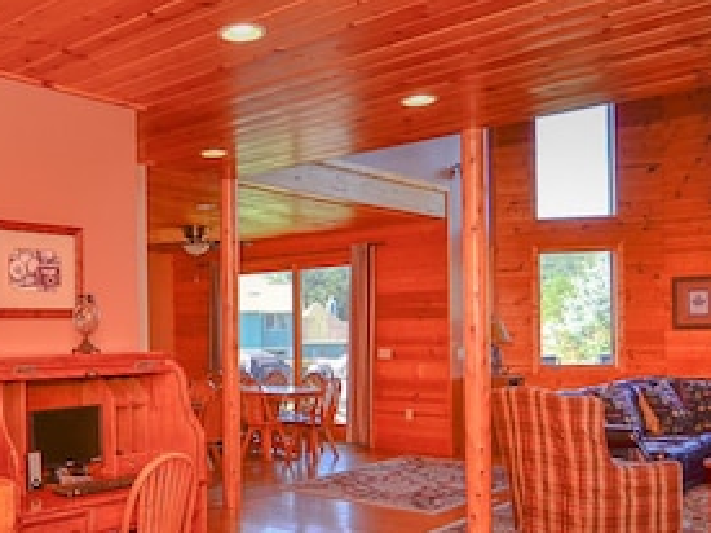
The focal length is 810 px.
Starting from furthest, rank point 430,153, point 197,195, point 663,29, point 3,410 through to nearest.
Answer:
point 430,153, point 197,195, point 663,29, point 3,410

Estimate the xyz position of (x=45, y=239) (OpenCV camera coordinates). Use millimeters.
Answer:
(-1431, -133, 3577)

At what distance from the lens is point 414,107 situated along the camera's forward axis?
4.71 meters

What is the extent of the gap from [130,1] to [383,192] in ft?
17.7

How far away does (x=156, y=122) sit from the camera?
4.63 m

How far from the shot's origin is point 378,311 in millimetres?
9824

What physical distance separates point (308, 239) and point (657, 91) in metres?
6.31

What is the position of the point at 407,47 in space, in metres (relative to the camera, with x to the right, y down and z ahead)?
(0.19, -0.92, 3.70)

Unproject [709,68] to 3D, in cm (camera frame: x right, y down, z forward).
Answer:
(154, -88, 425)

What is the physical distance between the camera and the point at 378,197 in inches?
321

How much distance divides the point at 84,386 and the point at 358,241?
650 centimetres

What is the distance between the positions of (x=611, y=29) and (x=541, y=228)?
706 centimetres

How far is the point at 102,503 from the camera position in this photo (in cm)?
307

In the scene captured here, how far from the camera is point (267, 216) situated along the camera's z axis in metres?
8.65

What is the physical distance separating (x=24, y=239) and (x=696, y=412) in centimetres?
675

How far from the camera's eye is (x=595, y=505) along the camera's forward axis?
5137 mm

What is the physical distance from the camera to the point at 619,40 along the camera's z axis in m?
3.81

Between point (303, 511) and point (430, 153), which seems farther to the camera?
point (430, 153)

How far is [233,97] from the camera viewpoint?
425 cm

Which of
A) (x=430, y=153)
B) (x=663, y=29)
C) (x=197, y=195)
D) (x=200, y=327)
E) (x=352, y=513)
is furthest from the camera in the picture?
(x=200, y=327)

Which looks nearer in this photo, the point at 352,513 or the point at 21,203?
the point at 21,203

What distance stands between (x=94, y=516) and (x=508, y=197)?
27.8ft

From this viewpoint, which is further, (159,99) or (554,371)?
(554,371)
